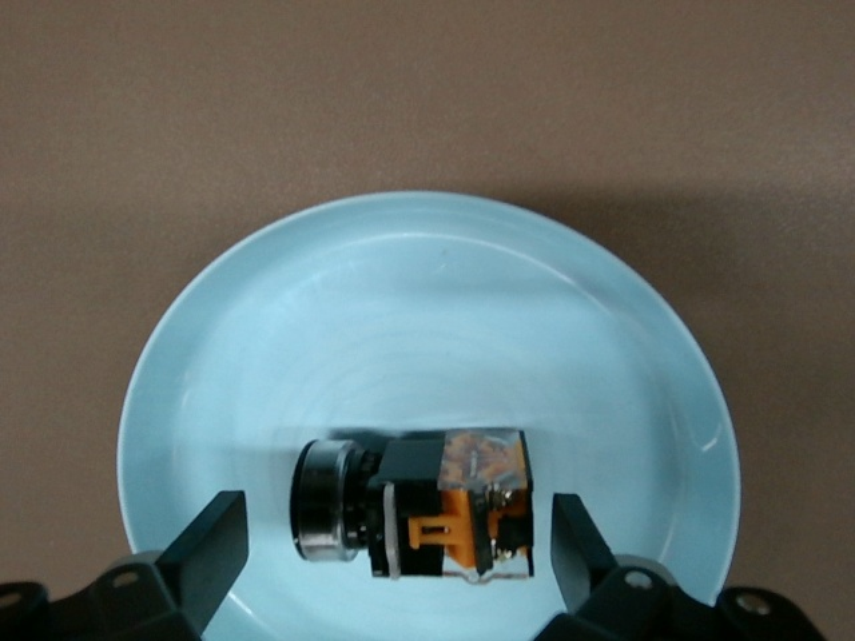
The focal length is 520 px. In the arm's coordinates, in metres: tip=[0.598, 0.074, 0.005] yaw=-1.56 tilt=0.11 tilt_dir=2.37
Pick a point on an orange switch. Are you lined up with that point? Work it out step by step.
Orange switch: pixel (449, 505)
Spot straight below the gripper: (399, 521)
Gap right in the picture ≈ 0.017 m
Gap up in the picture ≈ 0.019 m
Picture right, in the arm's axes = (cos(yaw), sin(yaw)) = (cos(-1.56), sin(-1.56)) = (0.011, -1.000)
Picture up, in the arm's axes = (-sin(yaw), cos(yaw)) = (1.000, 0.011)
Move = gap right × picture right + gap up × picture up = 0.017 × (0.011, -1.000) + 0.019 × (1.000, 0.011) = (0.019, -0.017) m
Goal = tip + move = (0.598, 0.074) + (0.019, -0.017) = (0.617, 0.057) m
Length of the move = √(0.019² + (-0.017)²) = 0.025 m
Lined up (within 0.02 m)? 0.025 ≥ 0.02, so no
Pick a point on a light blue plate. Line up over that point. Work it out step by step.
Light blue plate: pixel (429, 321)
Spot straight below the gripper: (399, 521)
Gap right in the picture ≈ 0.011 m
Gap up in the picture ≈ 0.064 m
Picture right, in the arm's axes = (cos(yaw), sin(yaw)) = (cos(-1.56), sin(-1.56)) = (0.011, -1.000)
Picture up, in the arm's axes = (-sin(yaw), cos(yaw)) = (1.000, 0.011)
Move = gap right × picture right + gap up × picture up = 0.011 × (0.011, -1.000) + 0.064 × (1.000, 0.011) = (0.064, -0.010) m
Goal = tip + move = (0.598, 0.074) + (0.064, -0.010) = (0.662, 0.064) m
Length of the move = √(0.064² + (-0.010)²) = 0.065 m
Already lined up (within 0.02 m)? 0.065 ≥ 0.02, so no
